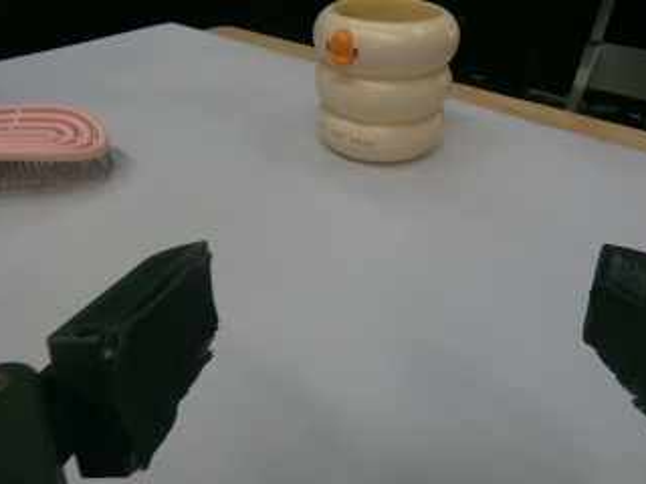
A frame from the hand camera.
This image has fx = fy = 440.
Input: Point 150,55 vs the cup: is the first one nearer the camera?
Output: No
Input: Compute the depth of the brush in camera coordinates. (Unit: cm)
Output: Approx. 29.7 cm
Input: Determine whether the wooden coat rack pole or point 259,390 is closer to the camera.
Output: I can't spot any wooden coat rack pole.
